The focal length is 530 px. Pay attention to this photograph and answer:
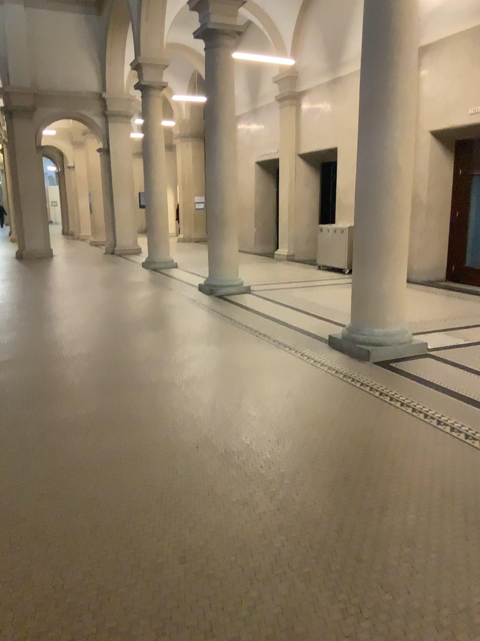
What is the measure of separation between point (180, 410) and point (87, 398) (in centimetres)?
80

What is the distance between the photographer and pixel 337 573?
2223 millimetres

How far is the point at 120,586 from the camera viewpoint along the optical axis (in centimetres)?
216

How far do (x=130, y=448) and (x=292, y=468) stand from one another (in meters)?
1.04

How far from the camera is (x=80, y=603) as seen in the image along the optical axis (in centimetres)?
207

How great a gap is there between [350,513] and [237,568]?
0.68 m

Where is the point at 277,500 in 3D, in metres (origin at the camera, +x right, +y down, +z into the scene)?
(0.20, 0.97, 2.76)

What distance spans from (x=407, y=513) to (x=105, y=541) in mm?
1469

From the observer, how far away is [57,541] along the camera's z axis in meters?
2.45

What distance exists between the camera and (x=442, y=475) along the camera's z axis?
9.80 feet

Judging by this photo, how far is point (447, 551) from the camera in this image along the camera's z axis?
2365mm

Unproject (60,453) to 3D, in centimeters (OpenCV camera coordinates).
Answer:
(-111, 87, 329)

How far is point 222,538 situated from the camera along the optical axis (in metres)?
2.46

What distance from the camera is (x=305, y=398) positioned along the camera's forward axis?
4199 mm

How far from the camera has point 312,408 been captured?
13.1 ft

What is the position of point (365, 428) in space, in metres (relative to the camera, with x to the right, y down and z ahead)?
(0.86, 0.78, 3.62)

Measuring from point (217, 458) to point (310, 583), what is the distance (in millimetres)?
1167
